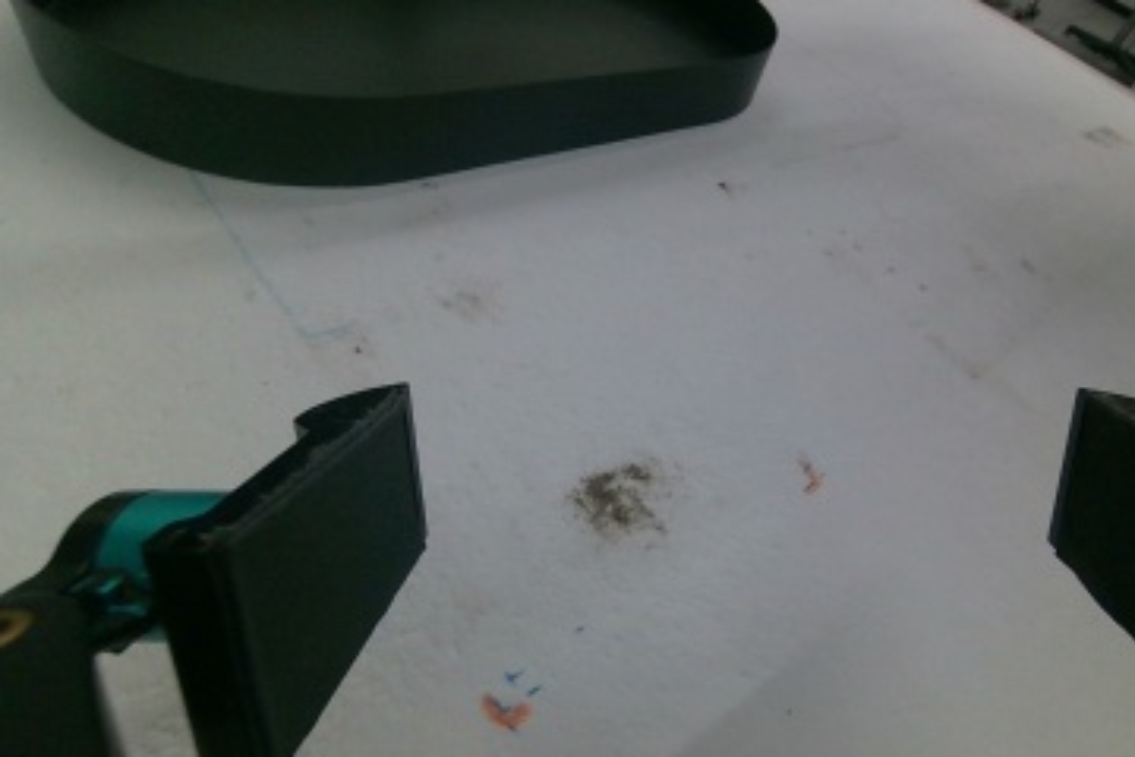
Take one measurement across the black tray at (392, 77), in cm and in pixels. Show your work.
Physical span: about 25.0 cm
Opposite edges: (52, 93), (751, 93)
Apparent span = 751 - 52 = 699 px
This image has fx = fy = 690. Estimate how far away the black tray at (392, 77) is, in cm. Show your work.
Distance = focal length * physical span / apparent span = 690 * 25.0 / 699 = 24.7 cm
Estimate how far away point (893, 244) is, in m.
0.287
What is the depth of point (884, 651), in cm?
16.2
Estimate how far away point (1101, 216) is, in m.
0.377
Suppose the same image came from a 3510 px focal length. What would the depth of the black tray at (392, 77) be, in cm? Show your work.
Distance = focal length * physical span / apparent span = 3510 * 25.0 / 699 = 125.5 cm
